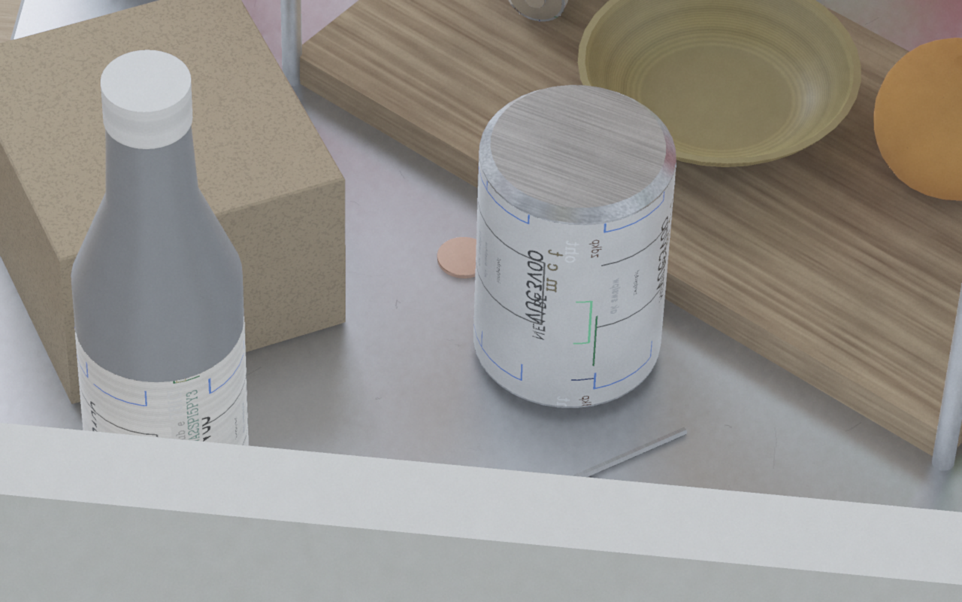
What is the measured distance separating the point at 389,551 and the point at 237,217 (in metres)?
0.630

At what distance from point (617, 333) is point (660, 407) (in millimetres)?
46

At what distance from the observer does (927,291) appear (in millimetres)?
1483

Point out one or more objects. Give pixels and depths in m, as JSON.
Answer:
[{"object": "can", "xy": [572, 244], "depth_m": 1.385}]

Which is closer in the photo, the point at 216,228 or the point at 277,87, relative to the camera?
the point at 216,228

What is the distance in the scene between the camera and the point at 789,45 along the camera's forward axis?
5.143 ft

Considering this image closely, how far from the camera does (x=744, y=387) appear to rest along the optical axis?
1.466 metres

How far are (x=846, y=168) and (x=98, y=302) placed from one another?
14.72 inches

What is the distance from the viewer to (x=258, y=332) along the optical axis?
57.76 inches

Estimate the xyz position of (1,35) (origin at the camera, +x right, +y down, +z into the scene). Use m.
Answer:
(-0.373, -0.206, 2.903)

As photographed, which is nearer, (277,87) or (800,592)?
(800,592)

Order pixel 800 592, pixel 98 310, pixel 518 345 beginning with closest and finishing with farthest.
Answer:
pixel 800 592
pixel 98 310
pixel 518 345

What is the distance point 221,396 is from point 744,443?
0.229 m

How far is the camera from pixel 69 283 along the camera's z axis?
1403mm

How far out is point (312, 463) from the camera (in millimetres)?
804

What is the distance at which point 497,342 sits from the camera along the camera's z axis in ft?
4.734

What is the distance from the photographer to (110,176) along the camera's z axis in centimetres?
126.4

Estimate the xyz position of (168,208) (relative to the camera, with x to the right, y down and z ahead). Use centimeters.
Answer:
(-10.6, -3.1, 126.6)
